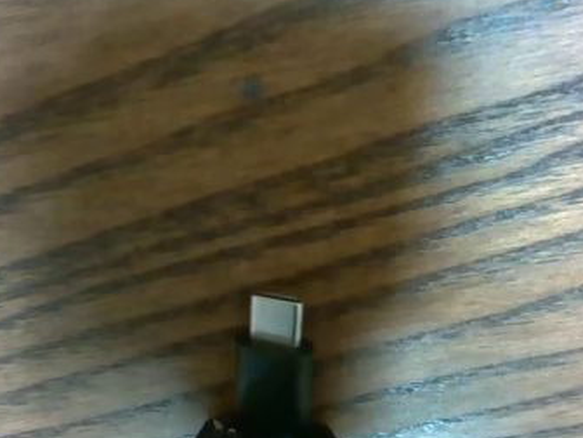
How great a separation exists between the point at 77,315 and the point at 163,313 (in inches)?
0.57

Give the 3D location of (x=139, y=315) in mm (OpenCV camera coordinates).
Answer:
(-25, 16, 90)

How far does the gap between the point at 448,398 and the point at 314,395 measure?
22mm

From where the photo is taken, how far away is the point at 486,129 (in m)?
0.08

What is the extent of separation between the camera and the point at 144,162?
0.08m

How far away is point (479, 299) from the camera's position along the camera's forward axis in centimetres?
8.8

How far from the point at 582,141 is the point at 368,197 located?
31 mm

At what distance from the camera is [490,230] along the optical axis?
0.281 feet

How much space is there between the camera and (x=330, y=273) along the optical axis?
8.8 cm

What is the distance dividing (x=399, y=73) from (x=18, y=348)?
0.07 metres

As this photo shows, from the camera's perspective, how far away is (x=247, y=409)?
0.290 feet

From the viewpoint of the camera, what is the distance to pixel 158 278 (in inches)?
3.50

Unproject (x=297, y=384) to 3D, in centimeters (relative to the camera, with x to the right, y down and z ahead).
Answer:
(0.1, 2.6, 8.7)

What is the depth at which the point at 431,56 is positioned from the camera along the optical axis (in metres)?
0.08

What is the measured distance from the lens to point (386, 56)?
0.261 ft

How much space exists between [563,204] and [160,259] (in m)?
0.06

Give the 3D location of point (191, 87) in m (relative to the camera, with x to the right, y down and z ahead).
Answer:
(-0.014, -0.019, 0.081)
